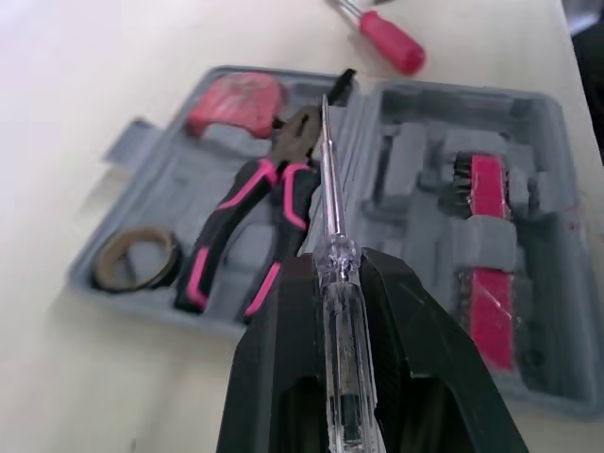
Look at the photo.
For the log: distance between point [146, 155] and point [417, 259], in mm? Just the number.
175
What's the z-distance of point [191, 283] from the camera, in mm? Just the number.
178
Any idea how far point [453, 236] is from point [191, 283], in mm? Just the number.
133
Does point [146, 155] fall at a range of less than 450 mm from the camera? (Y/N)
Y
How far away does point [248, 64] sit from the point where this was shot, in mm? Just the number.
310
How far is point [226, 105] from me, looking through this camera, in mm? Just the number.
257
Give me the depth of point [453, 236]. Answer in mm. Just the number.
188
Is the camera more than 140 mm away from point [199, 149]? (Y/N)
Y
